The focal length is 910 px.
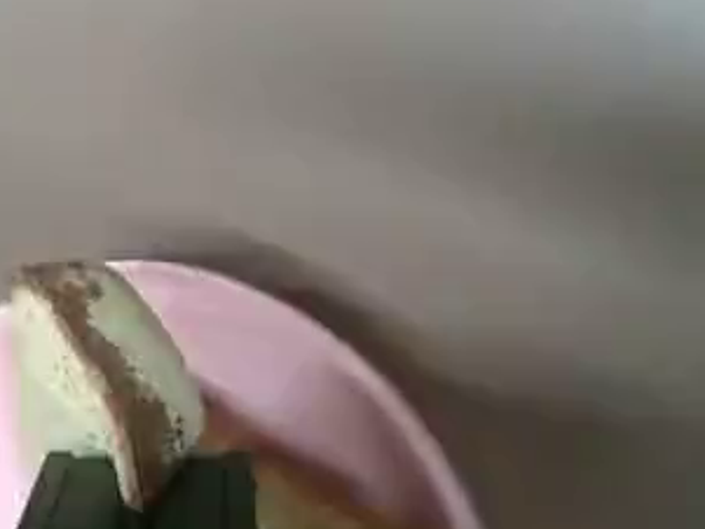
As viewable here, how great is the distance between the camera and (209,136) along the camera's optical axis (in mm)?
272

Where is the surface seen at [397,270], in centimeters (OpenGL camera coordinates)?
(1.1, -0.1, -25.9)

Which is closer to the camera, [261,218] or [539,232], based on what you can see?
[539,232]

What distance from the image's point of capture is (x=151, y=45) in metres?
0.27

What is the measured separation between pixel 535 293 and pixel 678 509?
0.06m

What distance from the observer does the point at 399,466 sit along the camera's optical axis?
247 mm

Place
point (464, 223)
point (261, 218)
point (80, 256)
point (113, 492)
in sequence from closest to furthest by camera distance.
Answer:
point (113, 492)
point (464, 223)
point (261, 218)
point (80, 256)

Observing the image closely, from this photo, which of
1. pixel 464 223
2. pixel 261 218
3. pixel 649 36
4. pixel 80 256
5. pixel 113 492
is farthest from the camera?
pixel 80 256

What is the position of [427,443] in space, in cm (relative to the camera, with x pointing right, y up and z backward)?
(1.8, -4.5, -23.6)

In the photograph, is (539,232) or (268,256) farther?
(268,256)

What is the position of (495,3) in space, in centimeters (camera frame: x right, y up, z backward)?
(3.6, 6.7, -23.6)

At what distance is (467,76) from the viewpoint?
0.795ft

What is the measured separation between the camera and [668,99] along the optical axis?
227mm

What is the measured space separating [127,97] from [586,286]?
0.15 m

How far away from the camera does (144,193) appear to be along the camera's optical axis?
0.930ft

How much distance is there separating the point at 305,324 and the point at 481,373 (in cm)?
5.1

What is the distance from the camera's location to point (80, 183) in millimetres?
292

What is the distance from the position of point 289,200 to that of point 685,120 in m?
0.10

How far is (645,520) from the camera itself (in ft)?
0.81

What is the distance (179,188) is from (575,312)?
4.75 inches

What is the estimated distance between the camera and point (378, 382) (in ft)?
0.78

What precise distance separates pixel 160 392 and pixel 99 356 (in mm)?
11

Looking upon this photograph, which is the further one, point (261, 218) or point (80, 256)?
point (80, 256)
